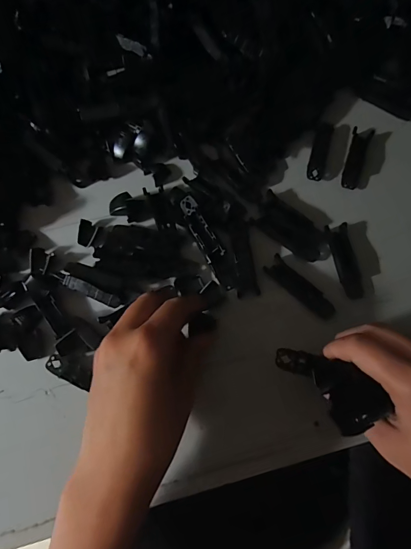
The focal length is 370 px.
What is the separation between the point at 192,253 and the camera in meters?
0.314

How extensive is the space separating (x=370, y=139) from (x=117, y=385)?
0.310 metres

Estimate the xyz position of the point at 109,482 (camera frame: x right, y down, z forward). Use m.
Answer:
(-0.051, 0.109, 0.194)

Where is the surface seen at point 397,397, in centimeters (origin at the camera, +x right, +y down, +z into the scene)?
(10.8, 6.9, 20.6)

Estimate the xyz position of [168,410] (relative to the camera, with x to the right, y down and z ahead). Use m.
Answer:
(-0.021, 0.078, 0.212)

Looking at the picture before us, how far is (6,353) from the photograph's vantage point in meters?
0.294

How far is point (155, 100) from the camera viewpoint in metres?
0.350

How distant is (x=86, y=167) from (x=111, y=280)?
12.2cm

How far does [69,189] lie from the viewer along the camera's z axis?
343 mm

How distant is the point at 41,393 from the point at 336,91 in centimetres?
38.5

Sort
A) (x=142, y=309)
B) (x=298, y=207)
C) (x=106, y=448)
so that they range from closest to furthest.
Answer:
1. (x=106, y=448)
2. (x=142, y=309)
3. (x=298, y=207)

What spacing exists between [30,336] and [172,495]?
0.528 feet

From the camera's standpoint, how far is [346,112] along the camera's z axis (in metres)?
0.364

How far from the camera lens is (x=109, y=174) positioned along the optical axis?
35.0 centimetres

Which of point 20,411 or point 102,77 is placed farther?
point 102,77

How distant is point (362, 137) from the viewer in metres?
0.345

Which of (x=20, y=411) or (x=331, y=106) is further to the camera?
(x=331, y=106)

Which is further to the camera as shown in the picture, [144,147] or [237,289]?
[144,147]

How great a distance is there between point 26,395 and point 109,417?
11.8 cm

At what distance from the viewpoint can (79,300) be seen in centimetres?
29.7

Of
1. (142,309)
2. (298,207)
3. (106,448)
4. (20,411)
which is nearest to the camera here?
(106,448)

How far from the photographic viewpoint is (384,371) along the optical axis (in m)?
0.210

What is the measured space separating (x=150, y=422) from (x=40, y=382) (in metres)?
0.128
